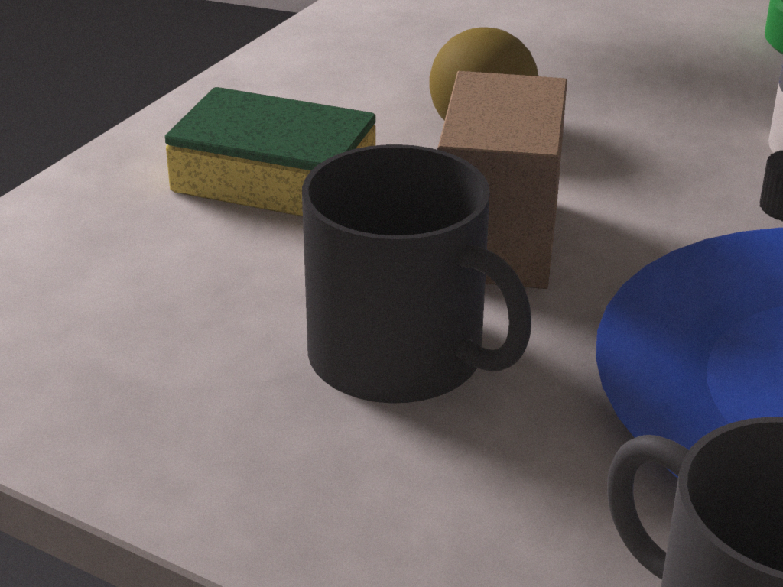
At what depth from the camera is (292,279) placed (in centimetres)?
74.7

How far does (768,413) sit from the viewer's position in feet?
2.13

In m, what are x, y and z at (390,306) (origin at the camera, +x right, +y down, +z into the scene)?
(-0.001, 0.006, 0.631)

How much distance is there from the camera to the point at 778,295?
72.6 cm

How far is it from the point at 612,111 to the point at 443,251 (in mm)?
326

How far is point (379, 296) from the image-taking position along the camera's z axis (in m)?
0.63

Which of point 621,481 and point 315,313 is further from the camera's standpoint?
point 315,313

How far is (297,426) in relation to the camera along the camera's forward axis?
64.8cm

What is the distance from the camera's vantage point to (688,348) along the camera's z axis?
0.69m

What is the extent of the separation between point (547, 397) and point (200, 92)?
0.38m

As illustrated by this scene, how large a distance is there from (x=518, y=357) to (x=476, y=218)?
0.07 m

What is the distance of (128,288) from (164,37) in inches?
103.32

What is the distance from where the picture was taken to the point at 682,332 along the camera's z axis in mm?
694

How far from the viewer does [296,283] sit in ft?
2.44

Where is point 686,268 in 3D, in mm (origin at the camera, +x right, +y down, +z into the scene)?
(152, -13, 732)

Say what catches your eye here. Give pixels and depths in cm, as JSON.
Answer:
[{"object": "sponge", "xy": [258, 147], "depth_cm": 78.9}, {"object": "mug", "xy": [402, 287], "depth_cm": 62.5}]

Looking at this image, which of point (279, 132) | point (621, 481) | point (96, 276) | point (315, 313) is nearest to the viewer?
point (621, 481)

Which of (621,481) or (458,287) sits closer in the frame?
(621,481)
